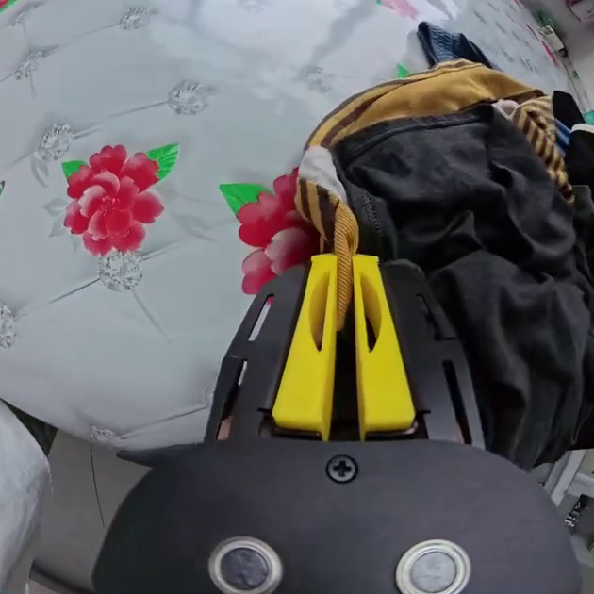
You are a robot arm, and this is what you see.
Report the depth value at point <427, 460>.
Around 4.6 cm
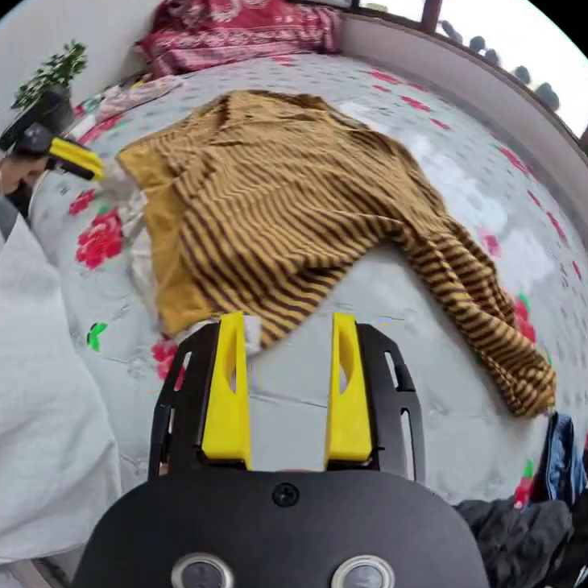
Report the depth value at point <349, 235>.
Around 26.1 cm
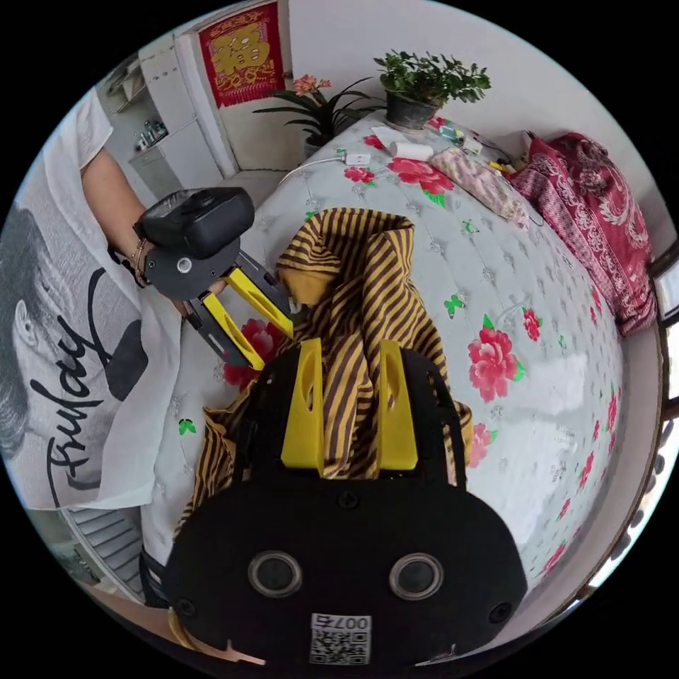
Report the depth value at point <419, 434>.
Around 6.5 cm
